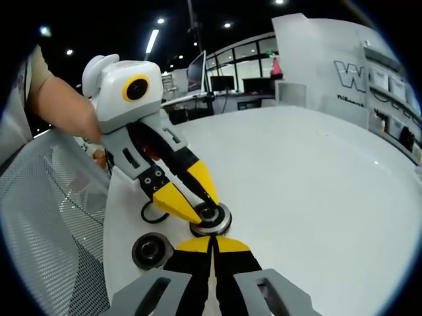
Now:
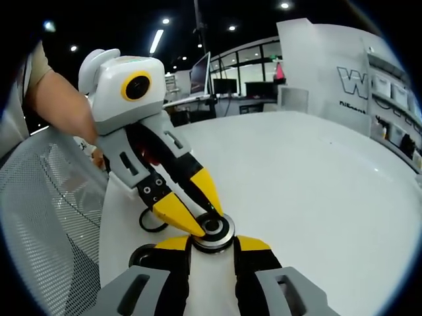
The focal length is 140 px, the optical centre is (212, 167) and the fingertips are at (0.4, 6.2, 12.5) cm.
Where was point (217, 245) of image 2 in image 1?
[213, 231]
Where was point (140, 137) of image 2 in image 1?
[141, 135]
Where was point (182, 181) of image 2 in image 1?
[181, 173]
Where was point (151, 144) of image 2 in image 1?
[151, 140]
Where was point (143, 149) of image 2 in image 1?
[144, 146]
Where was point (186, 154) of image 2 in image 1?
[183, 148]
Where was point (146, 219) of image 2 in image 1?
[148, 212]
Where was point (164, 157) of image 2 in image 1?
[163, 152]
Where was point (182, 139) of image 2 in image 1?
[179, 135]
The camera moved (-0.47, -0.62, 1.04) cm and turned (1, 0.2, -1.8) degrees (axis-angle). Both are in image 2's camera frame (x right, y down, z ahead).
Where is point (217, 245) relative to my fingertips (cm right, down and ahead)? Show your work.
Same point in image 1: (213, 231)
Lens distortion: too large to triangulate
Depth ≈ 10.7 cm
Right of the camera ≈ 0.4 cm
Down from the camera ≈ 6.7 cm
From the fingertips = (right, down, depth) - fingertips = (0.4, 6.7, 10.7) - (0.4, 6.2, 12.5) = (0.0, 0.5, -1.8) cm
Between the fingers? yes
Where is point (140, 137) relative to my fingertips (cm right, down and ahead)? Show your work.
Same point in image 1: (141, 135)
Lens distortion: too large to triangulate
Depth ≈ 13.3 cm
Right of the camera ≈ -7.7 cm
Down from the camera ≈ -3.1 cm
From the fingertips = (right, down, depth) - fingertips = (-7.7, -3.1, 13.3) - (0.4, 6.2, 12.5) = (-8.1, -9.3, 0.8) cm
Between the fingers? no
